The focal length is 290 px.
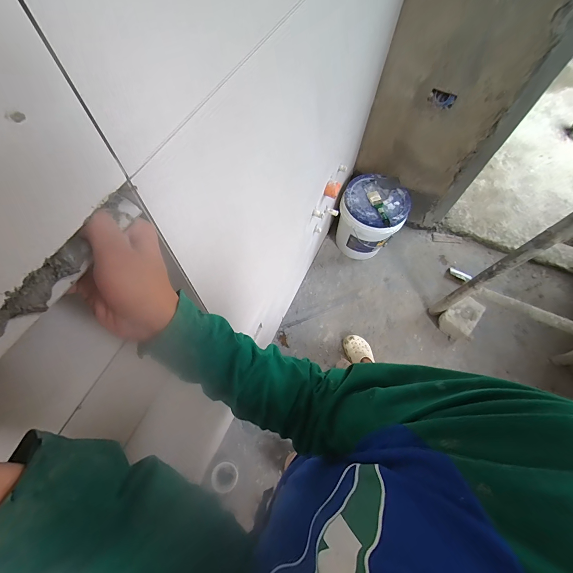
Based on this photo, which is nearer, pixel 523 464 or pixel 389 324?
pixel 523 464

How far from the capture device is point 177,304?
255 millimetres

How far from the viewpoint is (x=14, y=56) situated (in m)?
0.136

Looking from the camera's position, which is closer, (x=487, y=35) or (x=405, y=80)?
(x=487, y=35)

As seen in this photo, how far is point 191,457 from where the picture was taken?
1.113 m

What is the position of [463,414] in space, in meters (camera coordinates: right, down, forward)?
(0.130, 0.094, 0.213)

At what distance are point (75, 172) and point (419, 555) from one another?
0.997 ft

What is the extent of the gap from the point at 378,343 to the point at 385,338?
43 mm

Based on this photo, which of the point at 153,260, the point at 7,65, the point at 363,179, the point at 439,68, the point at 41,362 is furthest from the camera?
the point at 363,179

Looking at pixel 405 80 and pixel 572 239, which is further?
pixel 405 80

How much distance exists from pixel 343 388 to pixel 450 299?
1.311 metres

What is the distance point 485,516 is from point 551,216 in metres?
2.597

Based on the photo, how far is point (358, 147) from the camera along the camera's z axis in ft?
4.847

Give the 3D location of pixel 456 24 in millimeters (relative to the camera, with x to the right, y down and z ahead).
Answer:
(546, -842, 932)

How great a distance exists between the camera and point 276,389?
1.048 ft

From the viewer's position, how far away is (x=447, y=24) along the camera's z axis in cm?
95.3

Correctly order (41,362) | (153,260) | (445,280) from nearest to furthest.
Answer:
(153,260), (41,362), (445,280)

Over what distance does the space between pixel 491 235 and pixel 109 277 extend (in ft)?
7.167

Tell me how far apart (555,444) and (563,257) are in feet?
7.506

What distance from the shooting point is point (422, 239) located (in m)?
1.863

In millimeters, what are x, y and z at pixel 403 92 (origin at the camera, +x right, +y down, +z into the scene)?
(503, -830, 1242)

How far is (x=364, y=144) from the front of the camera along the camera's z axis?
151.5 cm

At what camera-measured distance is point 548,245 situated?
92.2cm
